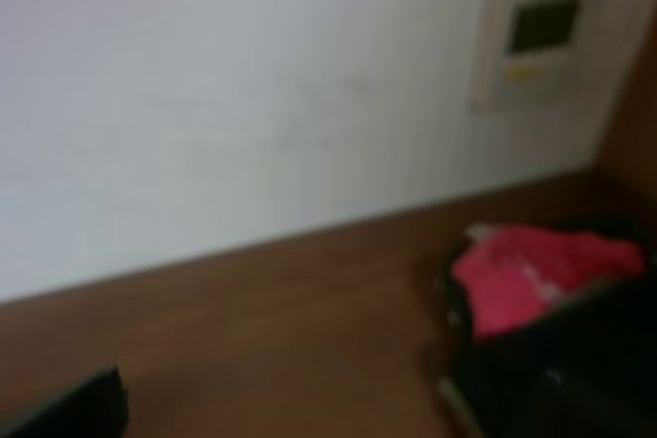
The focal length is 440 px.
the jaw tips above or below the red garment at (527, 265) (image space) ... below
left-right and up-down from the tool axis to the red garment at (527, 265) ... right by 20.7 centimeters, down by 15.2 centimeters
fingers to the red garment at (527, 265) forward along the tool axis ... 32.9 centimeters
